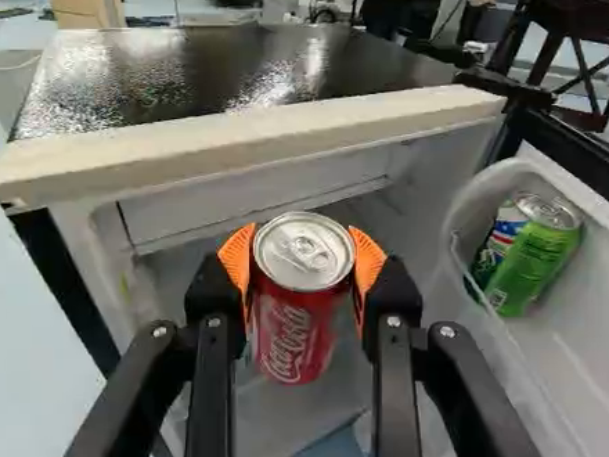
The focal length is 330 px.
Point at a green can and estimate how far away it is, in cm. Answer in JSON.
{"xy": [532, 243], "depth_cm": 27.6}
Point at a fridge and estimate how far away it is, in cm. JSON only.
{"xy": [335, 123], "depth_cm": 26.5}
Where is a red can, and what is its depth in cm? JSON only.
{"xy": [303, 252], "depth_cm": 17.4}
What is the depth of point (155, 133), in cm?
23.4
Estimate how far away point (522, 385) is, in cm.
27.8
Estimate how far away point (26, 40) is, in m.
3.177
